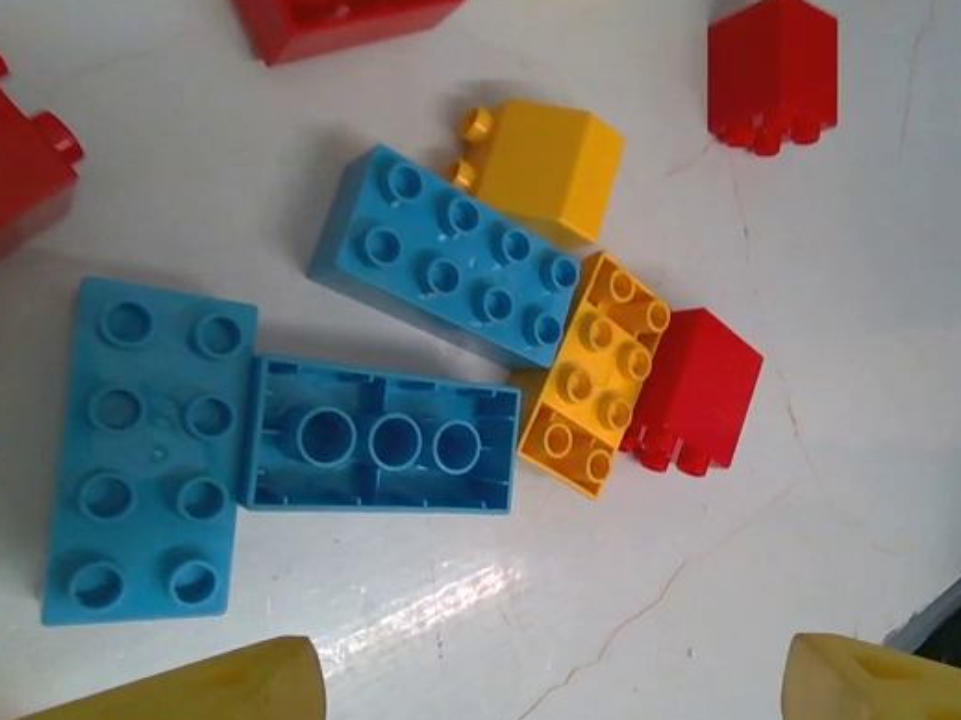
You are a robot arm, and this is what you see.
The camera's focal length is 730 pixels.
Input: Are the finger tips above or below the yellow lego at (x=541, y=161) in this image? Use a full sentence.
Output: The finger tips appear below the yellow lego at (x=541, y=161) in the image.
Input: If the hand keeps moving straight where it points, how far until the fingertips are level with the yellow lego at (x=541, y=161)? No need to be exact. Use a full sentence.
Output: The approach depth from the fingertips to the yellow lego at (x=541, y=161) is about 12 cm.
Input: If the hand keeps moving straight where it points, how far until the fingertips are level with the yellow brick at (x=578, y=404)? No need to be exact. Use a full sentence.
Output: The approach depth from the fingertips to the yellow brick at (x=578, y=404) is about 11 cm.
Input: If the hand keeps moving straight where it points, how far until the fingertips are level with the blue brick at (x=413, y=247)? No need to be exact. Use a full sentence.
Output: The approach depth from the fingertips to the blue brick at (x=413, y=247) is about 10 cm.
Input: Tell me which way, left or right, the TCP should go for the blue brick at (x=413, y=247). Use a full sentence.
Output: To bring the tool in line with the blue brick at (x=413, y=247), nudge it left.
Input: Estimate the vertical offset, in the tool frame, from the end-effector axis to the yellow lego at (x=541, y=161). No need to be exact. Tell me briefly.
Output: It's 5 cm up in the gripper's frame.
